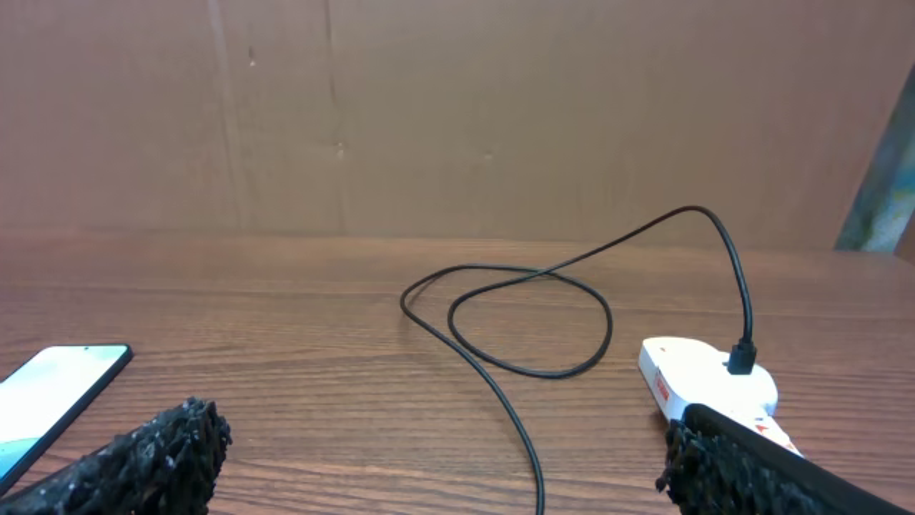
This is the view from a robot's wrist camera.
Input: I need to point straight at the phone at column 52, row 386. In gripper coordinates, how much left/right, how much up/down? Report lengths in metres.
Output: left: 0.309; down: 0.166
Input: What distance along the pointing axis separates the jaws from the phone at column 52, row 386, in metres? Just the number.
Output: 0.204
